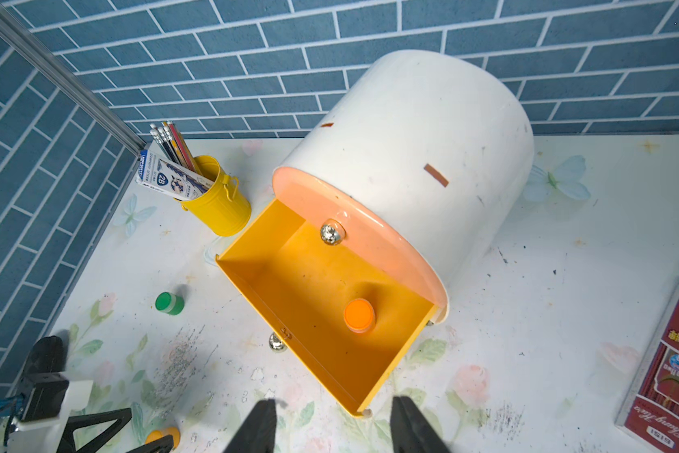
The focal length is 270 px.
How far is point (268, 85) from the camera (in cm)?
52.9
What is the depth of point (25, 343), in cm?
58.5
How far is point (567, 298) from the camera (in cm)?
37.9
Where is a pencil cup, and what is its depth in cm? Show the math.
Pixel: (223, 209)
Endpoints: (199, 218), (231, 177)
Apparent size = sqrt((231 - 199)^2 + (218 - 177)^2) = 52 px
Real size ≈ 9.0 cm
Depth = focal length * real size / apparent size = 270 * 9.0 / 52 = 46.7 cm
